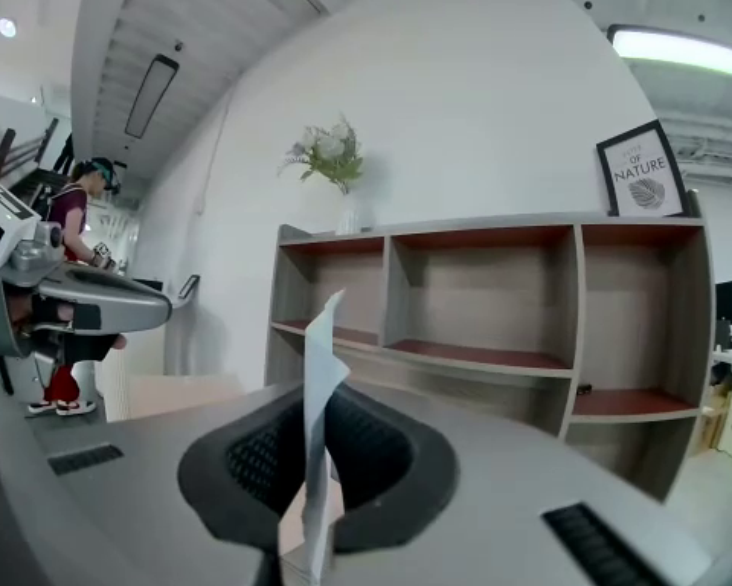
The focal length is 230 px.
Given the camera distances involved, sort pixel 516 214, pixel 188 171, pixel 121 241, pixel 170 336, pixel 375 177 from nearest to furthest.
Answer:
pixel 516 214 → pixel 375 177 → pixel 170 336 → pixel 188 171 → pixel 121 241

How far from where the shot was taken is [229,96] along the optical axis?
50.04 inches

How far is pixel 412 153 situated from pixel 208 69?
2174 mm

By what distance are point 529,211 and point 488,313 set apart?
23.2cm

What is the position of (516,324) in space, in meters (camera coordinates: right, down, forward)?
(0.300, 0.067, 0.436)

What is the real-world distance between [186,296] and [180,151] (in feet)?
6.885

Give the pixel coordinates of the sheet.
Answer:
(321,405)

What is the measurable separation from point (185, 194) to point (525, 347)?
7.415 ft

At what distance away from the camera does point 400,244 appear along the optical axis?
47.3cm

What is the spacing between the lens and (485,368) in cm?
34.4

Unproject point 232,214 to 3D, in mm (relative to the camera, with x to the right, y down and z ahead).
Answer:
(-657, -384, 971)

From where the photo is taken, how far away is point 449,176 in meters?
0.515

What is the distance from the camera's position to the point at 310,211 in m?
0.719

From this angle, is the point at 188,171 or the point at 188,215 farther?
the point at 188,171

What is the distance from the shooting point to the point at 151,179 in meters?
2.688

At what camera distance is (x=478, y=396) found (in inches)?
17.99

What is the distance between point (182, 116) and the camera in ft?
5.161

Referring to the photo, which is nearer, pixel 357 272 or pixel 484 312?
pixel 484 312
